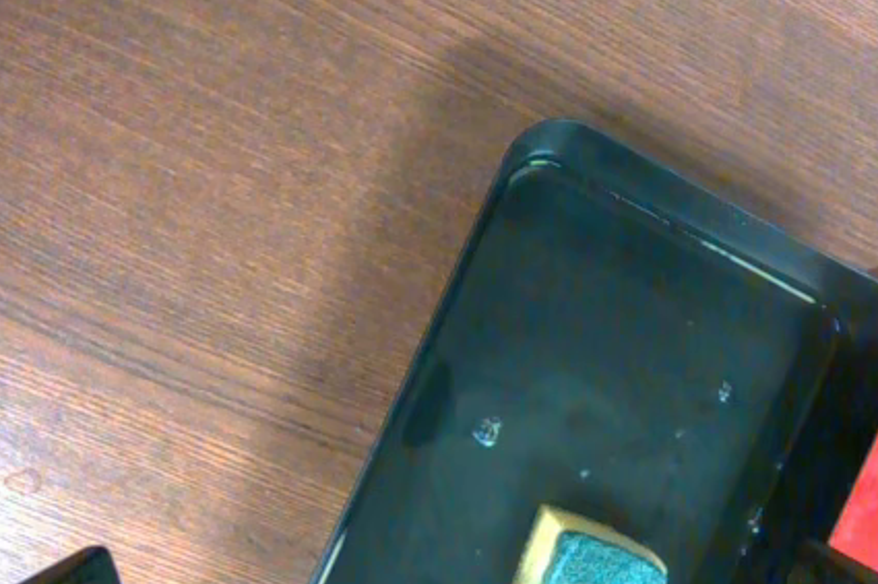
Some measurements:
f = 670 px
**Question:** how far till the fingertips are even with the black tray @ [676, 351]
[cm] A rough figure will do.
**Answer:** The forward distance from the fingertips along the tool axis to the black tray @ [676, 351] is 20 centimetres.

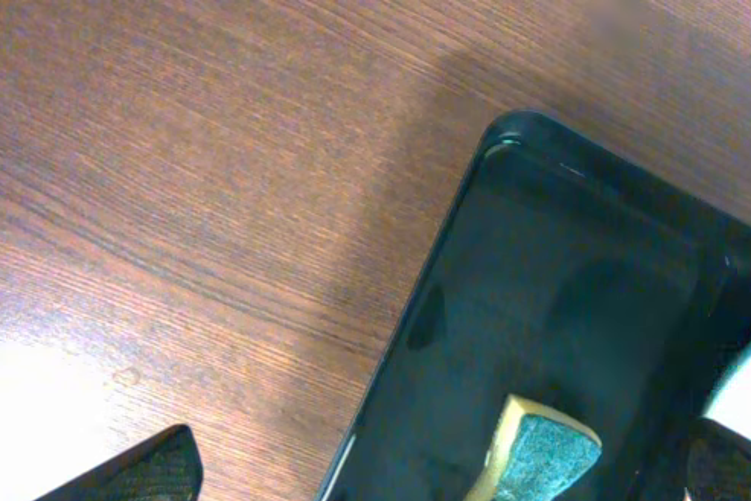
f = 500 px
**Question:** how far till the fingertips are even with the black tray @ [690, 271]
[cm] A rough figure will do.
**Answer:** The forward distance from the fingertips along the tool axis to the black tray @ [690, 271] is 20 centimetres.

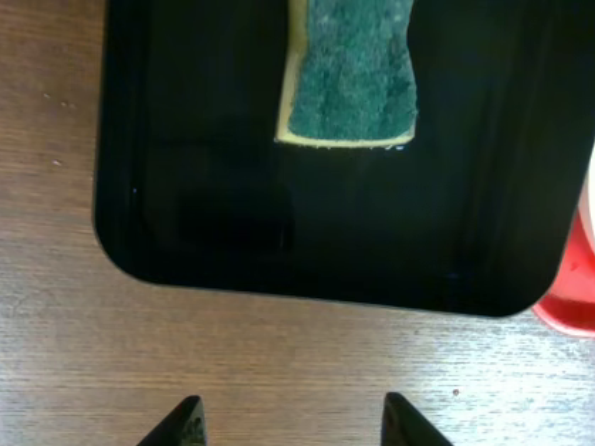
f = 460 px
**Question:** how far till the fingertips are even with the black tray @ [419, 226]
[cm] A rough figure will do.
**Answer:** The forward distance from the fingertips along the tool axis to the black tray @ [419, 226] is 14 centimetres.

